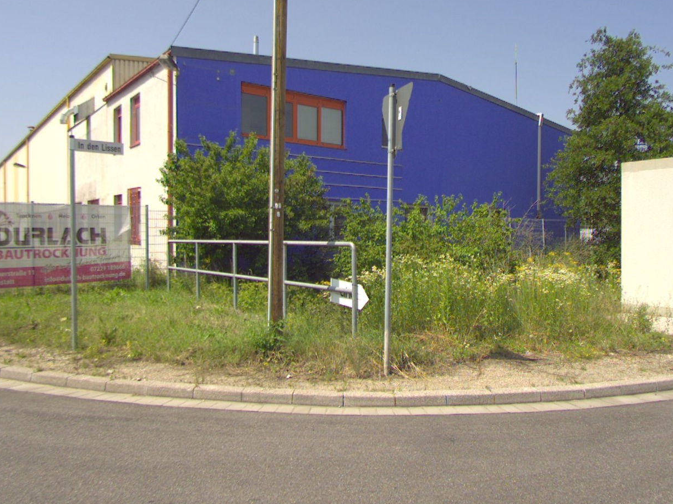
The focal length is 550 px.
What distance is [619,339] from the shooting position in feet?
24.6

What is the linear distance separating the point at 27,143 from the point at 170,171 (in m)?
32.2

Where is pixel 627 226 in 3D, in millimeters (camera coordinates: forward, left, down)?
(10714, -5709, -480)

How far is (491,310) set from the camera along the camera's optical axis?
853 cm

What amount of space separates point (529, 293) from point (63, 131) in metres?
27.7

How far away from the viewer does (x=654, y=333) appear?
308 inches

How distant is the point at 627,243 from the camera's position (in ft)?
35.1

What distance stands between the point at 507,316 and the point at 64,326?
6160mm

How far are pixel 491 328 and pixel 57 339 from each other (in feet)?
19.4

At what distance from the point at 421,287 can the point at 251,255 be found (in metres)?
7.67

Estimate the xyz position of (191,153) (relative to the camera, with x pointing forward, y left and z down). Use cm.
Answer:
(1566, 417, -275)

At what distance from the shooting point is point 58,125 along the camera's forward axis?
29863 mm

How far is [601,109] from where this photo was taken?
895 inches

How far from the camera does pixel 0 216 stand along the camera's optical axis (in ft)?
37.7

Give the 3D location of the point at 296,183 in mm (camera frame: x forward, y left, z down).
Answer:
(14728, 1091, -1771)

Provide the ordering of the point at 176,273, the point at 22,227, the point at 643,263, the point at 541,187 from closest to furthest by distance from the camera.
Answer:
the point at 643,263 < the point at 22,227 < the point at 176,273 < the point at 541,187

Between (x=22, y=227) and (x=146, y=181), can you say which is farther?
(x=146, y=181)

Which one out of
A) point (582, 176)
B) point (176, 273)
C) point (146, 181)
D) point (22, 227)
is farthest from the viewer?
point (582, 176)

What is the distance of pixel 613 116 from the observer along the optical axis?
20.7 metres

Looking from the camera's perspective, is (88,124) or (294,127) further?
(88,124)

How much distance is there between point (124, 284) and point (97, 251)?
3.28 feet

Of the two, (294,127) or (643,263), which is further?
(294,127)

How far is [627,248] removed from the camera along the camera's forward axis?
1074cm
